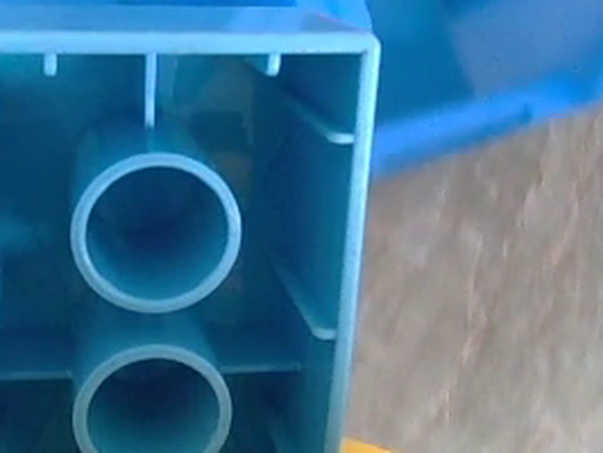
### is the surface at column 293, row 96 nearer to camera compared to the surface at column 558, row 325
Yes

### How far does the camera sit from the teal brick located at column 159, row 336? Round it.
8 centimeters

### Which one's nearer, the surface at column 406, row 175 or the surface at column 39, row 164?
The surface at column 39, row 164

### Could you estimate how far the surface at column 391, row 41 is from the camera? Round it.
40 centimeters

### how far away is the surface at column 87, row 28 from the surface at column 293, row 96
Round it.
2 centimeters

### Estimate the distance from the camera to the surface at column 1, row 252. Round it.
8 centimeters

